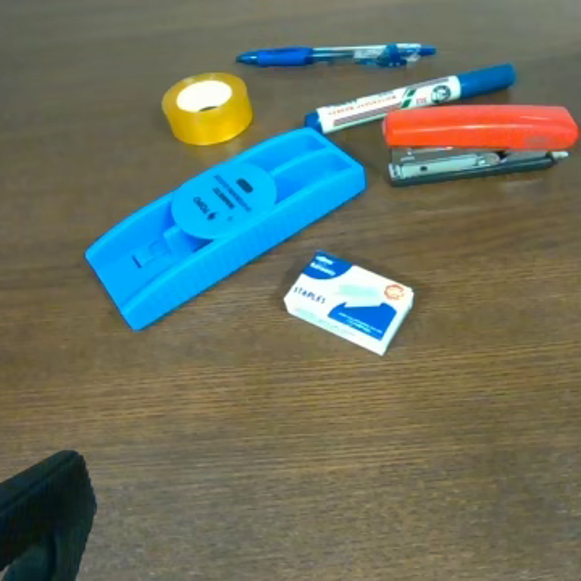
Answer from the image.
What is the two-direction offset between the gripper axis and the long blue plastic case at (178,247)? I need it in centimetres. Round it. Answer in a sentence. To center the long blue plastic case at (178,247) on the tool axis, the gripper moves 9cm left and 2cm down.
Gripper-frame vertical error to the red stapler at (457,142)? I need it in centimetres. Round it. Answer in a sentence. The vertical component of the red stapler at (457,142)'s offset from the gripper axis, in the wrist image, is 2cm up.
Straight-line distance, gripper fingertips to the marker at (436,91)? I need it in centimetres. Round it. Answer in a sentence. The straight-line distance between the gripper tips and the marker at (436,91) is 29cm.
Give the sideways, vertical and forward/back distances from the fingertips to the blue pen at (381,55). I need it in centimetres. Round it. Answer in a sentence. To land the fingertips on the blue pen at (381,55), translate the gripper 2cm right, 6cm up and 33cm forward.
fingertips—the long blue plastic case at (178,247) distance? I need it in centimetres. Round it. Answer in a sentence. The gap between the jaw tips and the long blue plastic case at (178,247) is about 19cm.
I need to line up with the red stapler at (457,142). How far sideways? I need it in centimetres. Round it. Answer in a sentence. With respect to the gripper tips, the lateral displacement of the red stapler at (457,142) is 6cm right.
